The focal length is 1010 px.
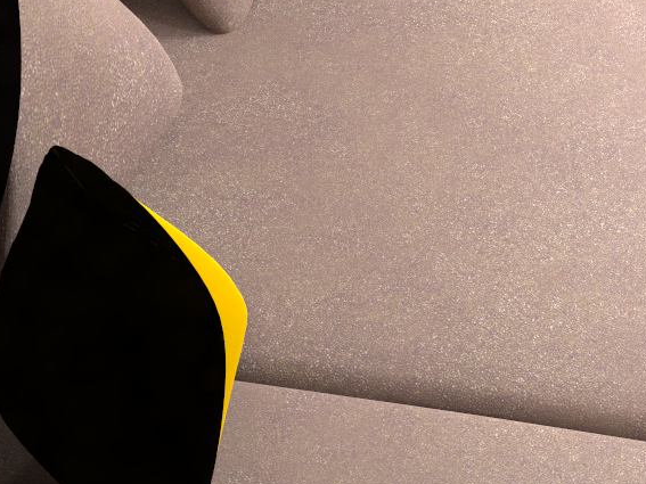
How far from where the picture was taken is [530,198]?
3.88 feet

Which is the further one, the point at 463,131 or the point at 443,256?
the point at 463,131

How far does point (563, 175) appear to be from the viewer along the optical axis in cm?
121

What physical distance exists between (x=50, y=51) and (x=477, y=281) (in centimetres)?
52

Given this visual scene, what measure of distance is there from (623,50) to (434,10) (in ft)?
0.84

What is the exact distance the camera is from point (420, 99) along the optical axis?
1246 millimetres

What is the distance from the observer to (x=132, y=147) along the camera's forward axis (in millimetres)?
1085

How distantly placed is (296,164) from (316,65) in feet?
0.53

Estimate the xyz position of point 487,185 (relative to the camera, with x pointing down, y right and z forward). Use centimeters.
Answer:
(-7, 19, 119)

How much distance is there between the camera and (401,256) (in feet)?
3.68

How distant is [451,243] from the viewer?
1.14 metres

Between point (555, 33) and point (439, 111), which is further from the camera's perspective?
point (555, 33)

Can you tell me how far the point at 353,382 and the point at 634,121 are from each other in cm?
51

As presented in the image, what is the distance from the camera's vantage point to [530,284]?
112 cm

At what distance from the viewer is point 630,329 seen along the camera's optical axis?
3.66 ft

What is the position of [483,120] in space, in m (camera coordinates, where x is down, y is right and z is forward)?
(-0.15, 0.20, 1.24)

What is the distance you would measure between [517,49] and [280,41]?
31cm

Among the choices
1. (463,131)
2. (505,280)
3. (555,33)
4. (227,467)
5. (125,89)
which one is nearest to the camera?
(227,467)

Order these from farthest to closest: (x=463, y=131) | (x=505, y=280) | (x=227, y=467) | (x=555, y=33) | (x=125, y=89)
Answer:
1. (x=555, y=33)
2. (x=463, y=131)
3. (x=505, y=280)
4. (x=125, y=89)
5. (x=227, y=467)

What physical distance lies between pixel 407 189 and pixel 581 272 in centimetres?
21

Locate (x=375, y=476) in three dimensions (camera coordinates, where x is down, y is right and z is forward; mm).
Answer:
(220, 49, 969)

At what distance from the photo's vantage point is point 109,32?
3.27ft

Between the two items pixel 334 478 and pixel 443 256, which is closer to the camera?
pixel 334 478
